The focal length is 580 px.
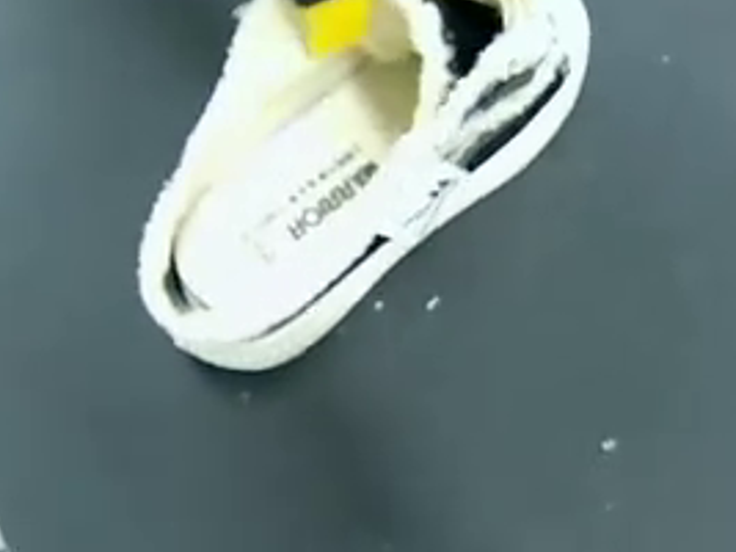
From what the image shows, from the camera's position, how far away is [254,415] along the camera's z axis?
22.7 cm

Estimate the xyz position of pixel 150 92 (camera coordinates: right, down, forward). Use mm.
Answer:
(-122, -111, 305)

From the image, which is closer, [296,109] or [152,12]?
[296,109]

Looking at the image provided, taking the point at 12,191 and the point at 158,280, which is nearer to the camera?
the point at 158,280

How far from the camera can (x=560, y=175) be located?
0.927 ft

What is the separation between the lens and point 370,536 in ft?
0.677

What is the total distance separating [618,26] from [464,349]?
265 mm

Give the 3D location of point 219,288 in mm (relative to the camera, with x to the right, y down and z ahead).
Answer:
(-53, 3, 204)

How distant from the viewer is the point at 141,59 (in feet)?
1.044

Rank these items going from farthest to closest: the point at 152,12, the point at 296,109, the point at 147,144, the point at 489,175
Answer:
1. the point at 152,12
2. the point at 147,144
3. the point at 489,175
4. the point at 296,109

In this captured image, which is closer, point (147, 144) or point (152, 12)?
point (147, 144)

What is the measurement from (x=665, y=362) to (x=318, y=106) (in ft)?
0.620

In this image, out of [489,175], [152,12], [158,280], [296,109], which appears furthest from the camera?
[152,12]

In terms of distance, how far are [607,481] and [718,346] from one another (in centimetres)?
9.4

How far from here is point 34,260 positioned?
26.0 centimetres

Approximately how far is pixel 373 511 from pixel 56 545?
0.139 m

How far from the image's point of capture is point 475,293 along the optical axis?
0.252m

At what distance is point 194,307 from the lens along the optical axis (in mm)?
204

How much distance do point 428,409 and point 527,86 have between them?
0.465ft

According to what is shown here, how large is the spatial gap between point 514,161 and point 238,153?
0.126 m

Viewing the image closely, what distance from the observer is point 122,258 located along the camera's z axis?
25.9cm

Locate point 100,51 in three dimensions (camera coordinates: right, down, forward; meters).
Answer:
(-0.167, -0.154, 0.325)

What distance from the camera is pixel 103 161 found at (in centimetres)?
28.4
